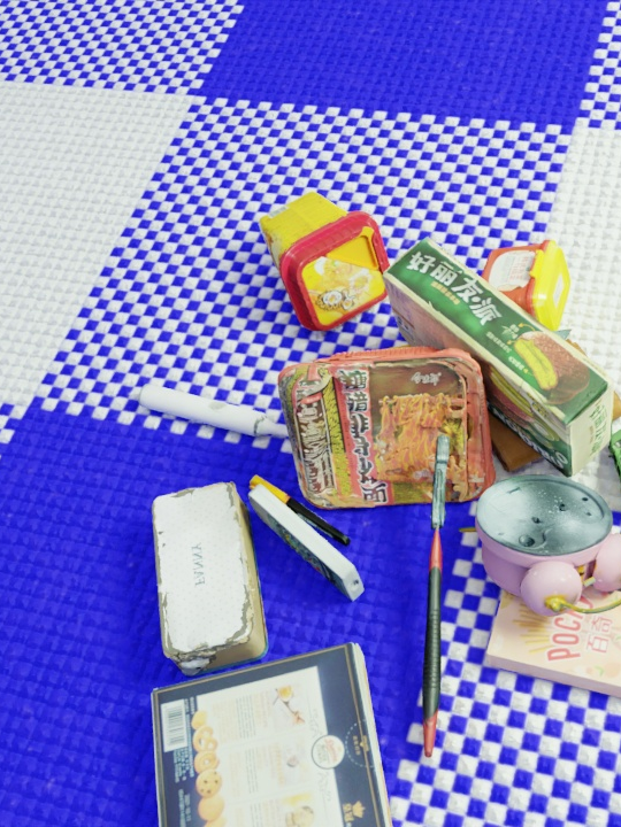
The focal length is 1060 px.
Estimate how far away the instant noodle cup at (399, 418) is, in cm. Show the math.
Edge pixels: (286, 427), (488, 427)
Physical size ≈ 18.8 cm
Size in the image = 488 - 286 = 202 px
Distance = focal length * physical size / size in the image = 1060 * 18.8 / 202 = 98.7 cm
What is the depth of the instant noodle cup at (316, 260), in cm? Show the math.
Edge pixels: (303, 194), (356, 315)
Physical size ≈ 14.2 cm
Size in the image = sqrt((356 - 303)^2 + (315 - 194)^2) = 132 px
Distance = focal length * physical size / size in the image = 1060 * 14.2 / 132 = 114.0 cm
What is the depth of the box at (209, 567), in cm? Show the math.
Edge pixels: (191, 488), (217, 670)
Physical size ≈ 16.9 cm
Size in the image = sqrt((217 - 191)^2 + (670 - 488)^2) = 184 px
Distance = focal length * physical size / size in the image = 1060 * 16.9 / 184 = 97.4 cm
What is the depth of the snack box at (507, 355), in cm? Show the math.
Edge pixels: (396, 262), (607, 444)
Physical size ≈ 25.9 cm
Size in the image = sqrt((607 - 396)^2 + (444 - 262)^2) = 279 px
Distance = focal length * physical size / size in the image = 1060 * 25.9 / 279 = 98.4 cm
